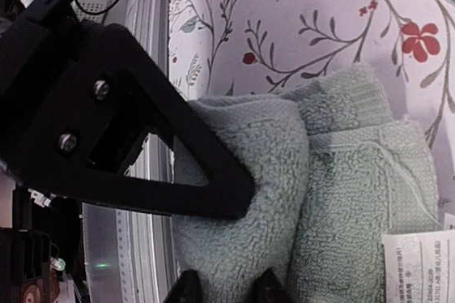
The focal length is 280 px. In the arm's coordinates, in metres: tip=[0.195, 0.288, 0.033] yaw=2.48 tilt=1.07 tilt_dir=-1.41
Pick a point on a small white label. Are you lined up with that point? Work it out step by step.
Small white label: pixel (425, 263)
Going straight down, the gripper lands at: (227, 281)
Error right in the picture ≈ 0.063 m
Error up in the picture ≈ 0.007 m
Picture right, in the arm's axes = (cos(yaw), sin(yaw)) = (cos(2.48), sin(2.48)) = (-0.789, 0.614)
Picture up, in the arm's axes = (-sin(yaw), cos(yaw)) = (-0.614, -0.789)
Move = error right × picture right + error up × picture up = 0.063 × (-0.789, 0.614) + 0.007 × (-0.614, -0.789) = (-0.054, 0.033) m
New position = tip + move = (0.195, 0.288) + (-0.054, 0.033) = (0.141, 0.321) m
Distance to move = √((-0.054)² + 0.033²) = 0.063 m
Lined up (within 0.02 m)? 0.063 ≥ 0.02, so no
